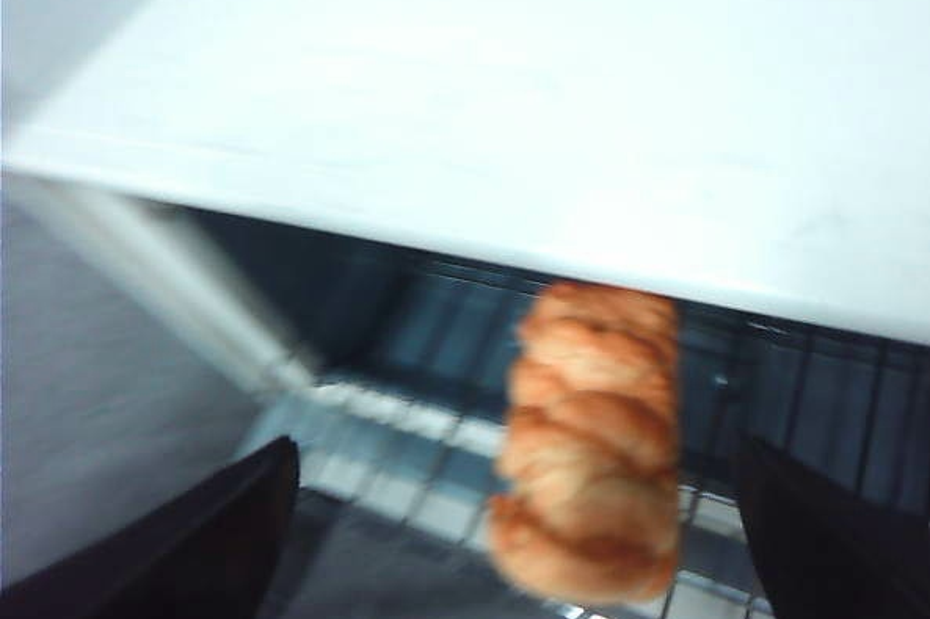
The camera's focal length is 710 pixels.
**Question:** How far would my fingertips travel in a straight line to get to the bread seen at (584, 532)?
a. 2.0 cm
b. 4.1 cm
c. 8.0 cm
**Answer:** c

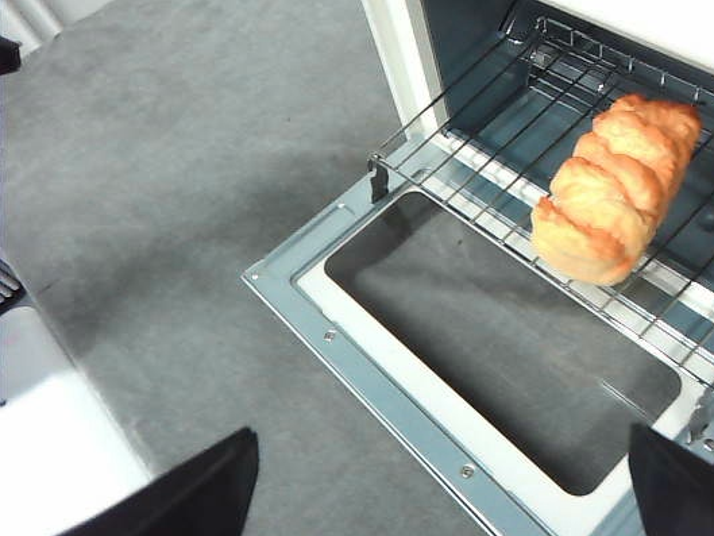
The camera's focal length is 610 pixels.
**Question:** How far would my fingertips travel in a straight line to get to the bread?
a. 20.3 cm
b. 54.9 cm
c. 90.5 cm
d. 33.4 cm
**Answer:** a

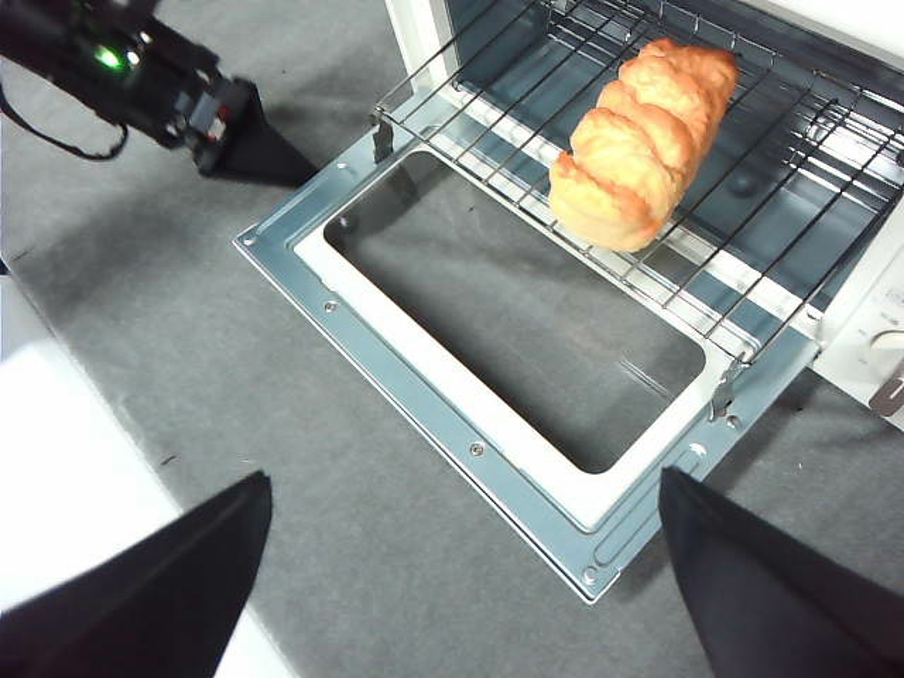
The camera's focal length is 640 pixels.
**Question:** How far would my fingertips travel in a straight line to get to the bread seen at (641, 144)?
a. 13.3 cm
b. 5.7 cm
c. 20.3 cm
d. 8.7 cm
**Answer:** c

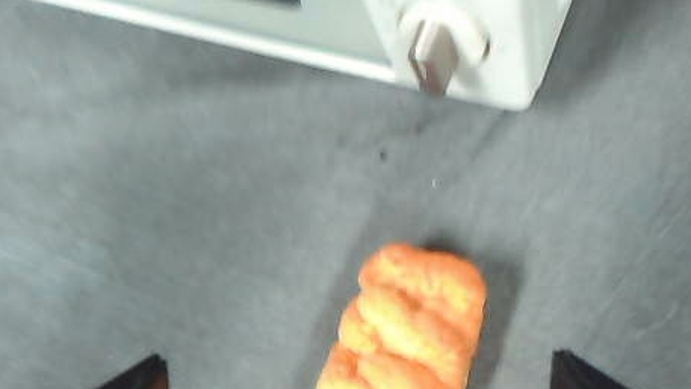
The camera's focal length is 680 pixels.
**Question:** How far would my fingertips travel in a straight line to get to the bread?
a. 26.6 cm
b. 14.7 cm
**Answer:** b

